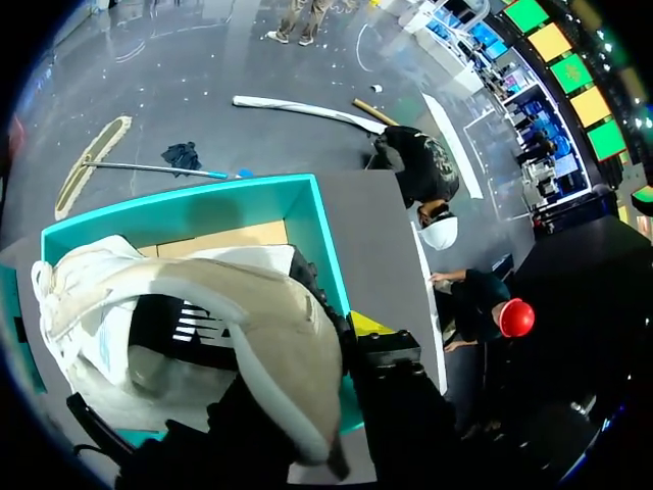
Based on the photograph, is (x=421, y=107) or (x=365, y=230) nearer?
(x=365, y=230)

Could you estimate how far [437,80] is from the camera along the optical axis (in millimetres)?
2793

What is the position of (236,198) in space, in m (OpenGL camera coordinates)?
(-0.100, 0.039, -0.211)

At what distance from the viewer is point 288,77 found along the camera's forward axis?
1.427 m

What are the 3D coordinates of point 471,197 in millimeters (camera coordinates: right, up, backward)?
(1668, 445, -2151)

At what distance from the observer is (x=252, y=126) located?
3.969 feet

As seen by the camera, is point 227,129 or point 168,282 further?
point 227,129

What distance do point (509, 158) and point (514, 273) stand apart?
297.5cm

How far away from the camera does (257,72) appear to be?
1318 millimetres

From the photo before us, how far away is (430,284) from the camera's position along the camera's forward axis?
4.937ft

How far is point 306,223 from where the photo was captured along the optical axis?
0.251 metres

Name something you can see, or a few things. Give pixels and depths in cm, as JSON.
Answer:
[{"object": "shoebox", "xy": [307, 218], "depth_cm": 24.6}, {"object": "shoe", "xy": [204, 296], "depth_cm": 6.9}]

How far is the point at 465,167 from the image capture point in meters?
2.264

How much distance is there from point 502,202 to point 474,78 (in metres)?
3.279

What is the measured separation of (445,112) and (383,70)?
112.6 cm

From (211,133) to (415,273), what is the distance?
133.5 cm

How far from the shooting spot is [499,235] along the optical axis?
2.347 metres

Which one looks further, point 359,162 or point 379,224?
point 359,162
